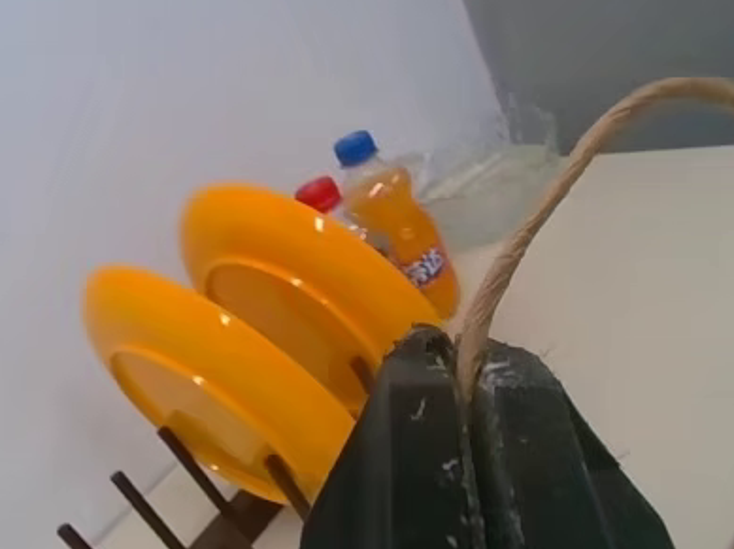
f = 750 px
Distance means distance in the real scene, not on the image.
* **distance from the spot at [202, 527] to the spot at [238, 48]:** 37.5 centimetres
* **depth to the spot at [327, 289]:** 36.4 centimetres
* **camera-to-spot at [482, 87] distance:** 81.4 centimetres
* **the spot at [248, 283] distance to camera:** 39.1 centimetres
* **dist the spot at [327, 289] to the spot at [482, 87]:** 51.8 centimetres
* **the spot at [238, 48] z-depth:** 61.7 centimetres
* **the spot at [202, 527] distance from lens:** 48.3 centimetres
* **camera depth of the spot at [625, 532]:** 6.2 centimetres
